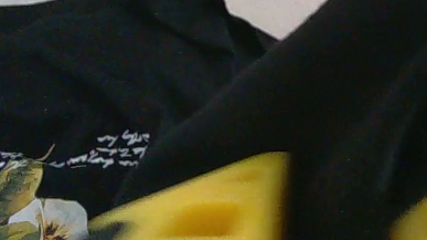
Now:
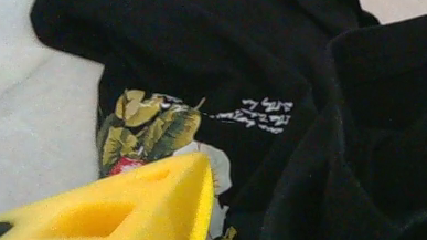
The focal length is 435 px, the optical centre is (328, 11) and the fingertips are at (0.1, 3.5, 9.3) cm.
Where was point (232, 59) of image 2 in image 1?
[78, 95]
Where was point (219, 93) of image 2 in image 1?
[66, 136]
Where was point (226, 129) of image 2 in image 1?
[78, 176]
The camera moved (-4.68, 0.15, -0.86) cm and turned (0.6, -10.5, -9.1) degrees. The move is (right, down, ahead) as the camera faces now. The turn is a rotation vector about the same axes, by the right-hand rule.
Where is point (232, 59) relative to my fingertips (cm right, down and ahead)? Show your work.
Match in image 1: (78, 95)
Lens distortion: small
Without the rotation = (78, 95) rotated by (-0.6, 10.5, 9.1) degrees = (165, 61)
Parallax in x = 165 − 232 = -67 px
Pixels from centre = 165 − 328 = -163 px
Depth = (focal length × move right − pixels from centre × move ahead) ÷ parallax = (435 × (-4.68) − (-163) × (-0.86)) ÷ (-67) = (-2035.8 − 140.18) ÷ (-67) = -2175.98 ÷ (-67) = 32.5 cm
Right of the camera = (x − centre x) × depth ÷ focal length = (232 − 328) × 32.5 ÷ 435 = -7.2 cm
Down from the camera = (y − centre y) × depth ÷ focal length = (59 − 11) × 32.5 ÷ 435 = 3.6 cm
Offset = (right, down, depth) − fingertips = (-7.2, 3.6, 32.5) − (0.1, 3.5, 9.3) = (-7.3, 0.1, 23.2) cm
Between the fingers? no
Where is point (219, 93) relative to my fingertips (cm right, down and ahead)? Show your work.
Match in image 1: (66, 136)
Lens distortion: small
Without the rotation = (66, 136) rotated by (-0.6, 10.5, 9.1) degrees = (149, 96)
Parallax in x = 149 − 219 = -70 px
Pixels from centre = 149 − 328 = -179 px
Depth = (focal length × move right − pixels from centre × move ahead) ÷ parallax = (435 × (-4.68) − (-179) × (-0.86)) ÷ (-70) = (-2035.8 − 153.94) ÷ (-70) = -2189.74 ÷ (-70) = 31.3 cm
Right of the camera = (x − centre x) × depth ÷ focal length = (219 − 328) × 31.3 ÷ 435 = -7.8 cm
Down from the camera = (y − centre y) × depth ÷ focal length = (93 − 11) × 31.3 ÷ 435 = 5.9 cm
Offset = (right, down, depth) − fingertips = (-7.8, 5.9, 31.3) − (0.1, 3.5, 9.3) = (-7.9, 2.4, 22.0) cm
Between the fingers? no
